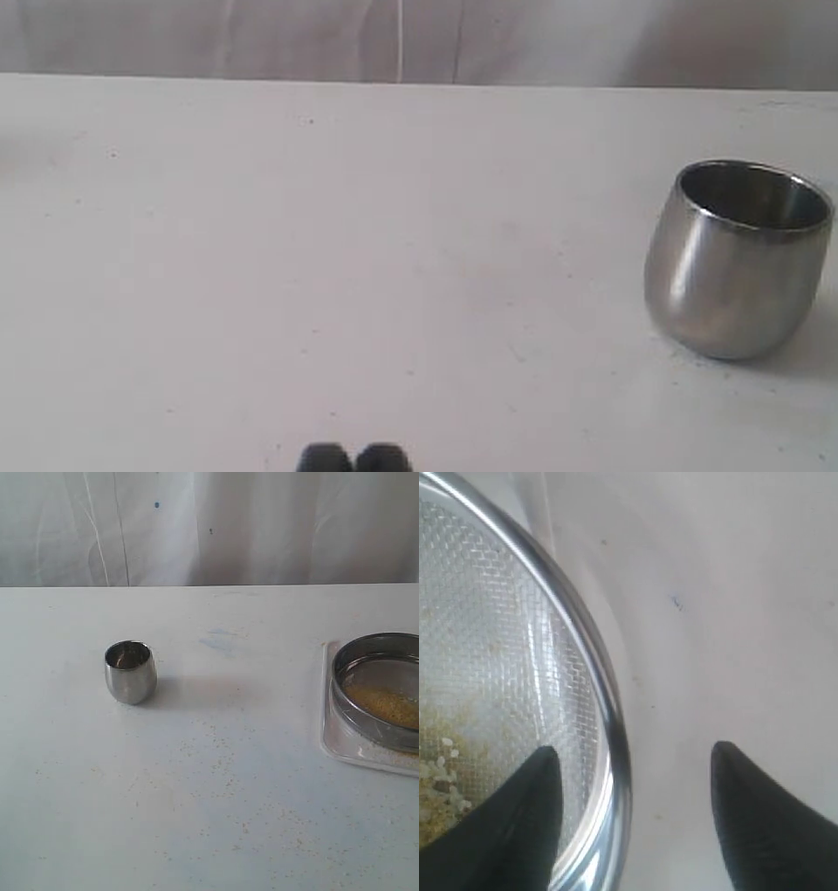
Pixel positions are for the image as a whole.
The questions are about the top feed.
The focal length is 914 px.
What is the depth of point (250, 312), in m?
0.45
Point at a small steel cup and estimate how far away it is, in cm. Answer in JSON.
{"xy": [740, 256], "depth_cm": 39.6}
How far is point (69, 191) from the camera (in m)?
0.56
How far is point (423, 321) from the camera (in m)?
0.45
